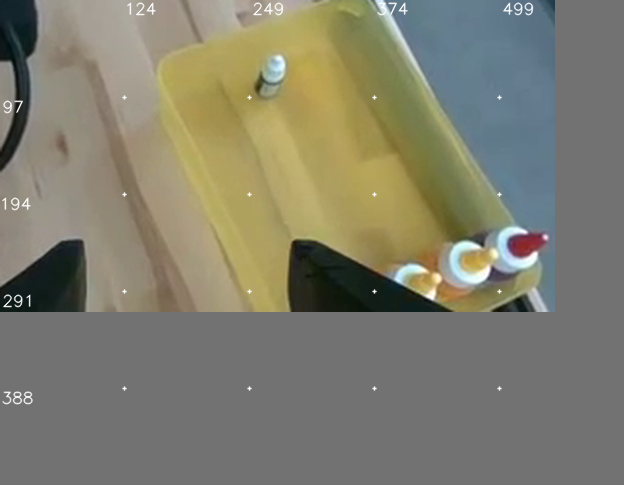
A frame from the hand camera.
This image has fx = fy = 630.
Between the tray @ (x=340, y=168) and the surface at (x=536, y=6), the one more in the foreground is the tray @ (x=340, y=168).
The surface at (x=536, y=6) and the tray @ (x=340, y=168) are 59.4 inches apart.
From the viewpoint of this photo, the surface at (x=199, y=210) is 19.2 inches away.
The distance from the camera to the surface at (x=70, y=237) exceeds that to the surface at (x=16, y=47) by 3.8 inches.
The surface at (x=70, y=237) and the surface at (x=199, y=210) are 4.0 inches apart.
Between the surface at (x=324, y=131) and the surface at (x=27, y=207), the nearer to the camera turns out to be the surface at (x=27, y=207).
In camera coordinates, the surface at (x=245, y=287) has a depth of 18.7 inches.
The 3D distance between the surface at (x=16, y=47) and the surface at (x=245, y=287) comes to 9.5 inches.
